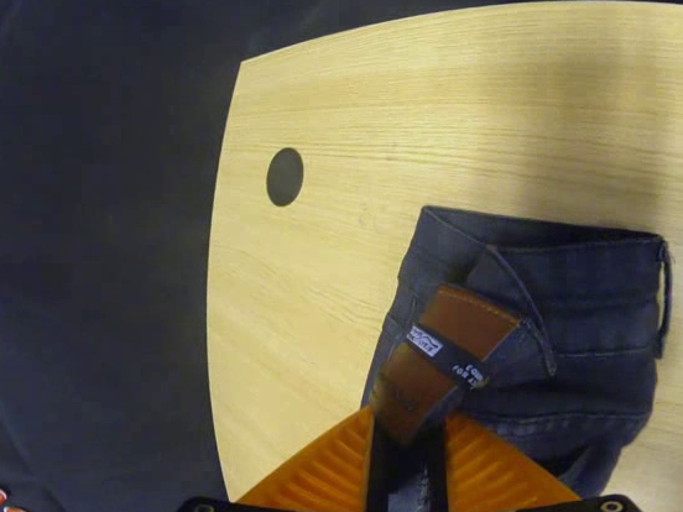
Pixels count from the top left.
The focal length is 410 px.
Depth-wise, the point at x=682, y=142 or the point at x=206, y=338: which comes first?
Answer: The point at x=682, y=142 is nearer.
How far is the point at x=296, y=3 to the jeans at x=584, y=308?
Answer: Looks like 17.2 in.
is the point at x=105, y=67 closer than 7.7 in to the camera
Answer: Nope.
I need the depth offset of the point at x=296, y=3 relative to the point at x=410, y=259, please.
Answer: 4.6 in farther.
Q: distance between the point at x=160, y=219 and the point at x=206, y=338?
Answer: Roughly 7.2 in in a straight line.
